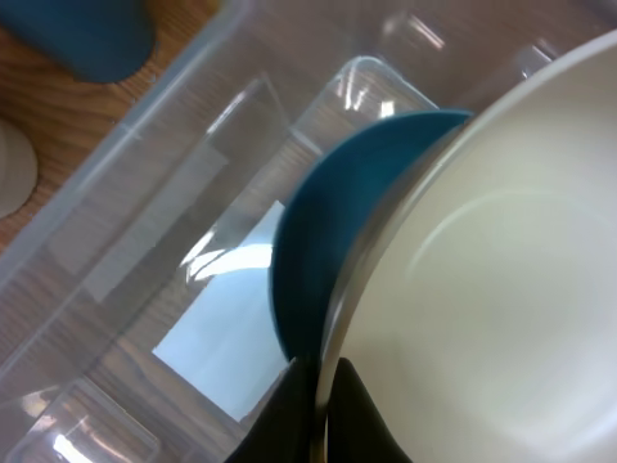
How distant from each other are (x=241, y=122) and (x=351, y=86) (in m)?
0.099

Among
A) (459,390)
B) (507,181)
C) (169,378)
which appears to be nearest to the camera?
(507,181)

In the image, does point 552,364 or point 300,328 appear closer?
point 552,364

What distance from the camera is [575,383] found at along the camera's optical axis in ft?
0.497

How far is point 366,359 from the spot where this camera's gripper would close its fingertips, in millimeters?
37

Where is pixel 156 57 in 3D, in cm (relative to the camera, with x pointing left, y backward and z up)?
(10.5, -28.7, 12.0)

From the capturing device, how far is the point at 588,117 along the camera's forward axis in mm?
116

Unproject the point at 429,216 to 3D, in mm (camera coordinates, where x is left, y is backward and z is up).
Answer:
(-37, -127, 5)

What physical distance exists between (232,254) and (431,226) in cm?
16.6

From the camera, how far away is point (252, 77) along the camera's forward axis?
185 mm

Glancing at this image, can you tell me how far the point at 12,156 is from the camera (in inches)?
9.86

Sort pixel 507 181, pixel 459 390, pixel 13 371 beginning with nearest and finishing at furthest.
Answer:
1. pixel 507 181
2. pixel 459 390
3. pixel 13 371

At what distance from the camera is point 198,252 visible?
0.269 m

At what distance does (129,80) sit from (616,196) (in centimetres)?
28.5

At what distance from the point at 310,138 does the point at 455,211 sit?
6.27 inches

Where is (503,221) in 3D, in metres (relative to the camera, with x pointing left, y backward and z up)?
(-0.063, -0.133, 0.003)

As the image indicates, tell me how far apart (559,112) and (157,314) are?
0.242 meters

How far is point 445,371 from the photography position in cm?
14.5

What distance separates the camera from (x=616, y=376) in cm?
15.3

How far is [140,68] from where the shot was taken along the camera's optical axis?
28.5 centimetres

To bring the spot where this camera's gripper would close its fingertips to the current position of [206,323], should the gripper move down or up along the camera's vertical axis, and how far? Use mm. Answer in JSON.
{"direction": "down", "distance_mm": 24}

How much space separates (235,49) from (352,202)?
92 mm

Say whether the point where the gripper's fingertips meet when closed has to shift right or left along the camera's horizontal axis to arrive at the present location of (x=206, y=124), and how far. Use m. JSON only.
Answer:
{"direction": "left", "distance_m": 0.045}

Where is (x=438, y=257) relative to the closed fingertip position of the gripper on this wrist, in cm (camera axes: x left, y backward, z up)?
(-4.1, -3.9, 2.6)

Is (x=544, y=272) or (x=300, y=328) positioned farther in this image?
(x=300, y=328)

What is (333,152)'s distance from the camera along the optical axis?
0.195 m

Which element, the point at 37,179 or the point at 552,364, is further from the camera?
the point at 37,179
